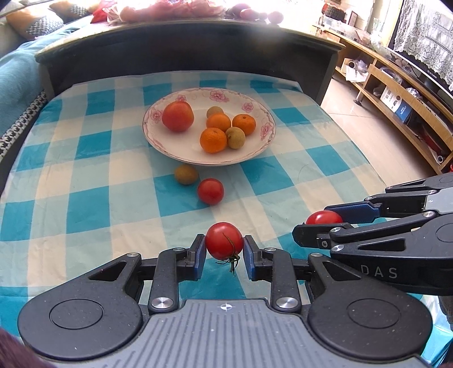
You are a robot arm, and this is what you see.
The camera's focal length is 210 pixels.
The flowered plate at (183, 147) to the small tan round fruit at (235, 134), how far? (in cm) Digits only.
Answer: 7.0
Of the flowered plate at (183, 147) and the tomato at (209, 190), which has the smaller depth?
Answer: tomato
Could a parallel gripper set to 4cm close around the small tan round fruit at (235, 134)?
Answer: yes
